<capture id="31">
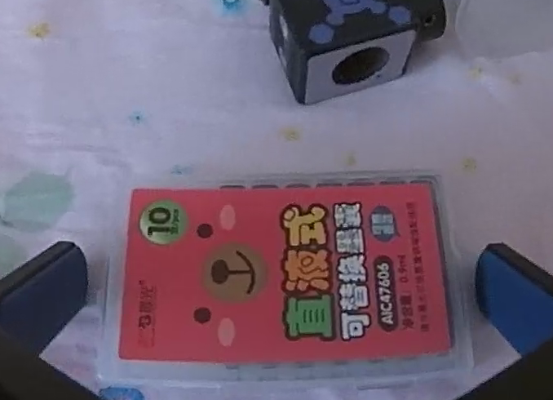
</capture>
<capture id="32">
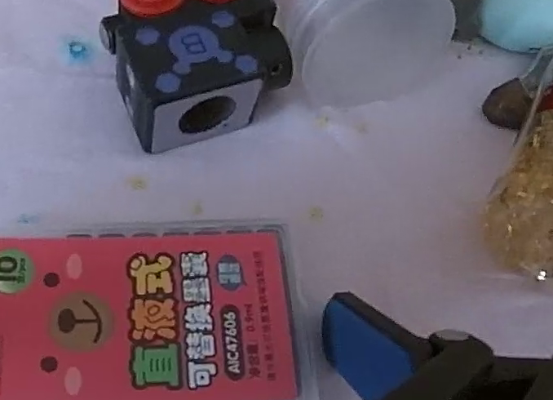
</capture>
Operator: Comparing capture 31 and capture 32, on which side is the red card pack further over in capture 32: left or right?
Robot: left
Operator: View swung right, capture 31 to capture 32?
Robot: yes
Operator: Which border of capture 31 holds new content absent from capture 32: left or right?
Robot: left
